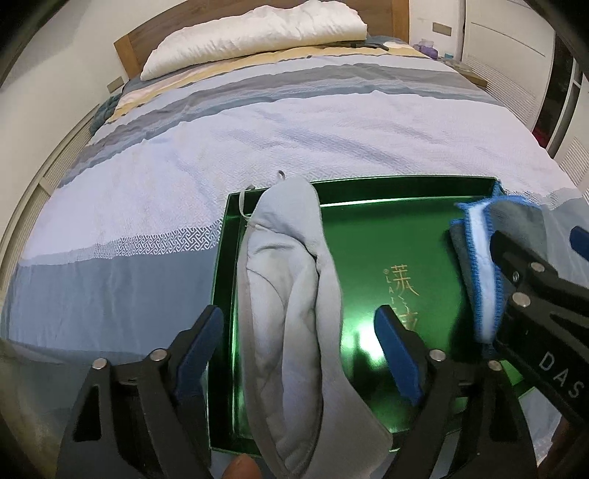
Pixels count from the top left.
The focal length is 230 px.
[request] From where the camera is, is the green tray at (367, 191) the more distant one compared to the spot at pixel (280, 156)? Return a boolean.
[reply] False
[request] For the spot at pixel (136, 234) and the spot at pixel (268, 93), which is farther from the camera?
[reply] The spot at pixel (268, 93).
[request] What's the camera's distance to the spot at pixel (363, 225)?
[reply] 0.203 m.
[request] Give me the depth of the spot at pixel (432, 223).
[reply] 0.196 m.
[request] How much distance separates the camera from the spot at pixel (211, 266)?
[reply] 0.211 m.
